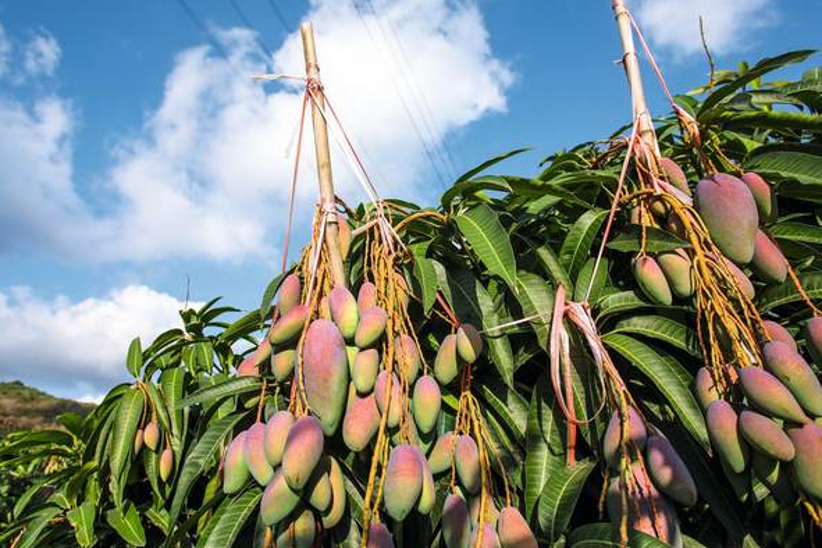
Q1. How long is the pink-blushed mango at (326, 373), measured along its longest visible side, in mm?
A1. 136 mm

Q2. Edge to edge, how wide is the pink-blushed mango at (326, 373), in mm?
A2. 52 mm

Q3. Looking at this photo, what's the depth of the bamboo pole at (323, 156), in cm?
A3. 92.9 cm

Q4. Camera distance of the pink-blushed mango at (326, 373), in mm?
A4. 788 mm

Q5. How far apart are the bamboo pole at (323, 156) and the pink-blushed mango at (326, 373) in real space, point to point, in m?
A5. 0.308 m

